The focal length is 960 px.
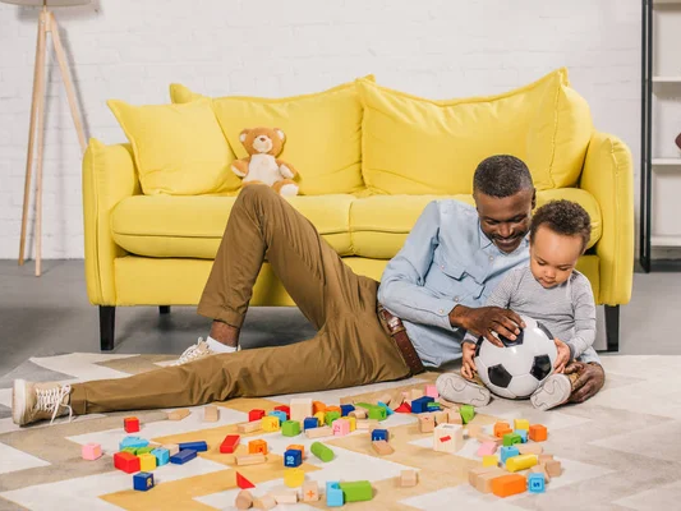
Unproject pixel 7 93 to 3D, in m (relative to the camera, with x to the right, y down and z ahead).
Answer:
(-1.96, -0.95, 5.64)

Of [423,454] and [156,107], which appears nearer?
[423,454]

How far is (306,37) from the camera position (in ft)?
17.5

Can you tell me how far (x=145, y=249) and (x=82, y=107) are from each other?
98.9 inches

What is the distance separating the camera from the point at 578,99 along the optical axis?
3.62 meters

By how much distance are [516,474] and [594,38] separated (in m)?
3.71

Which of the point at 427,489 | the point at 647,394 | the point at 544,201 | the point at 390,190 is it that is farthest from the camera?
the point at 390,190

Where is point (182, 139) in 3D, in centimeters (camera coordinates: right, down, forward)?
(-64, -46, 386)

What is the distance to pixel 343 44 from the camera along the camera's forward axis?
532 cm

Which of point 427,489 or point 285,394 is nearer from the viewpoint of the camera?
point 427,489

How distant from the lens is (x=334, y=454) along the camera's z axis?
7.20 ft

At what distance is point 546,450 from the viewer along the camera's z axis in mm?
2217

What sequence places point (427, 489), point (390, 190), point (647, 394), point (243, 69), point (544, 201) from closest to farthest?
point (427, 489) < point (647, 394) < point (544, 201) < point (390, 190) < point (243, 69)

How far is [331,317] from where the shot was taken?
108 inches

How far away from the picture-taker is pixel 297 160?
13.1ft

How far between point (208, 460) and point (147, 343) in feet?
4.68

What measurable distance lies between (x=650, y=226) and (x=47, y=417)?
143 inches

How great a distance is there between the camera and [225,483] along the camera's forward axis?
2.02 meters

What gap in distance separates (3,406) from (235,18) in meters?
3.26

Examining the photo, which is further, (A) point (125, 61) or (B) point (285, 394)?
(A) point (125, 61)

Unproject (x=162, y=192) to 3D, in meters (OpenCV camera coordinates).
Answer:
(-0.69, -0.25, 3.73)

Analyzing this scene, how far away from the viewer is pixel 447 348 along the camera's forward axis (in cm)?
281

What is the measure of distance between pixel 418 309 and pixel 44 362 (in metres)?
1.33
